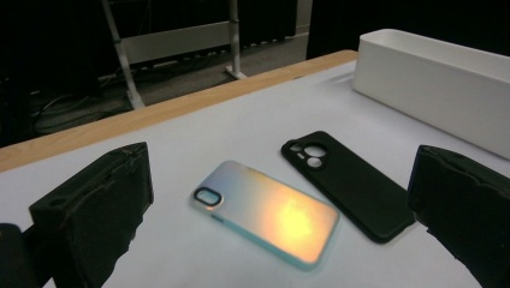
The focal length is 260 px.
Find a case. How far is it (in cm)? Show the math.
Pixel: (268, 211)
Endpoints: (203, 181), (326, 242)
Span in the image = √((326 − 203)² + (242 − 181)²) = 137 px
True span ≈ 14.5 cm
Distance from the camera = focal length × true span / span in the image = 260 × 14.5 / 137 = 27.5 cm
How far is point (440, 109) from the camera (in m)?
0.369
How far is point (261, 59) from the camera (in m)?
2.253
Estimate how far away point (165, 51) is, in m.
1.628
